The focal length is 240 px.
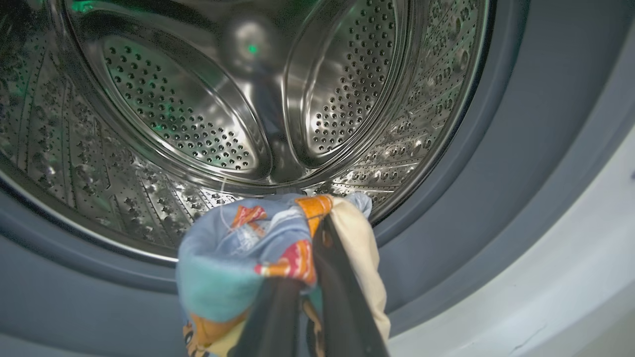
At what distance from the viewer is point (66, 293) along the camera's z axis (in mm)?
140

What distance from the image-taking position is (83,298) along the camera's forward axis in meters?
0.14

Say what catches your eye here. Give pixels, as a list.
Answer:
- grey seal [495,174]
- light blue cartoon-print garment [233,258]
- perforated steel drum [188,114]

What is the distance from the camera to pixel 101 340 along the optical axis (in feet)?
0.43

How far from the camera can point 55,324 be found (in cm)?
12.2
